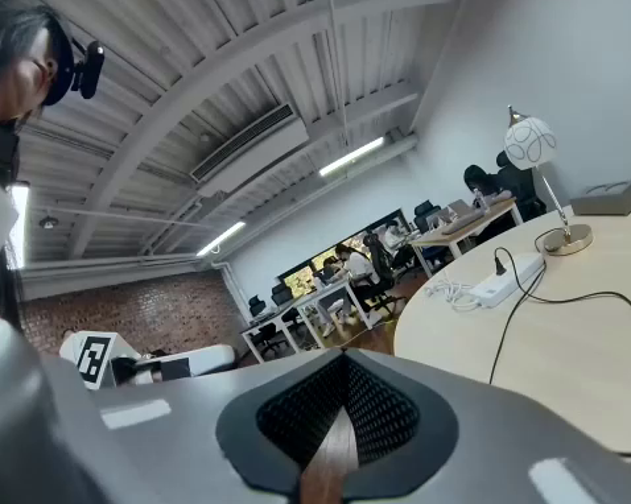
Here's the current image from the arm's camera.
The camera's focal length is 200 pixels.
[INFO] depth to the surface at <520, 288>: 297 millimetres
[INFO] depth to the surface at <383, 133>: 3720 millimetres
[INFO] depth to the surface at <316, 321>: 3595 millimetres
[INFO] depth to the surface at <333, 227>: 4427 millimetres
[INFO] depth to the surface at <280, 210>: 4360 millimetres
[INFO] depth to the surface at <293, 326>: 3976 millimetres
